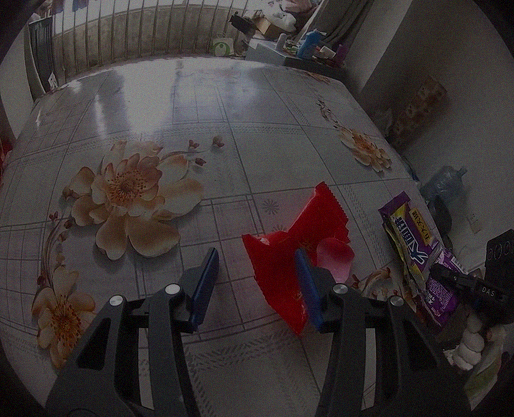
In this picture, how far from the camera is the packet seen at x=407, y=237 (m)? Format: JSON {"value_m": 0.174}
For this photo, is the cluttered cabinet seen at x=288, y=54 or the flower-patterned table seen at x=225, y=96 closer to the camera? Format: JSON {"value": "flower-patterned table"}
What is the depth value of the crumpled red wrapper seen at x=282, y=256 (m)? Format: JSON {"value_m": 0.115}
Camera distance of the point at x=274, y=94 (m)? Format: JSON {"value_m": 0.283}
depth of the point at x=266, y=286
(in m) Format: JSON {"value_m": 0.102}
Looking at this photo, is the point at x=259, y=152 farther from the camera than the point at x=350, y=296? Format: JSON {"value": true}
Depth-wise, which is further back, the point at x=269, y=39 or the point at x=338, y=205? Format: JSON {"value": "point at x=269, y=39"}
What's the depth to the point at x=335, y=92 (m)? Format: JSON {"value_m": 0.379}
